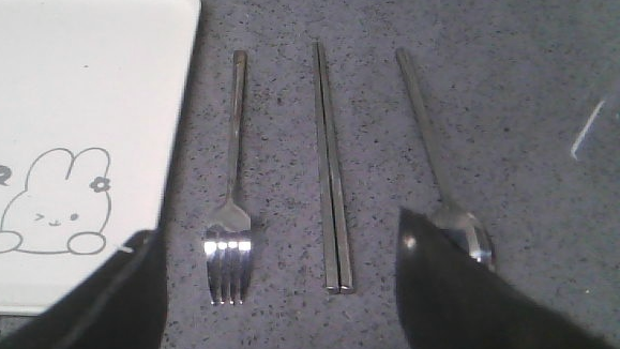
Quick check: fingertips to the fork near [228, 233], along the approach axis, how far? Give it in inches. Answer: 5.9 in in the pointing direction.
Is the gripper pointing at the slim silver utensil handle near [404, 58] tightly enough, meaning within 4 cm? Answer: No.
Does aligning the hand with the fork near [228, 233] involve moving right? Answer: No.
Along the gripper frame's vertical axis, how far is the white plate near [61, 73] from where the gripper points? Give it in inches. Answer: Shift 1.2 in down.
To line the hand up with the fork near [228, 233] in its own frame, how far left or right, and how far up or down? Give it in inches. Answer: You'd move 1.1 in left and 3.5 in down.
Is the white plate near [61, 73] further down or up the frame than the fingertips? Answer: In the frame, the white plate near [61, 73] appears further up.
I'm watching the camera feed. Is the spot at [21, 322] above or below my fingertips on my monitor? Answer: In the 2D image, the spot at [21, 322] is below the fingertips.
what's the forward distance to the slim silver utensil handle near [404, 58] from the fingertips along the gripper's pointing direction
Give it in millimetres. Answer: Around 269 mm to go.
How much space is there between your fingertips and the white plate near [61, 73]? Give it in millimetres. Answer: My estimate: 306 mm.
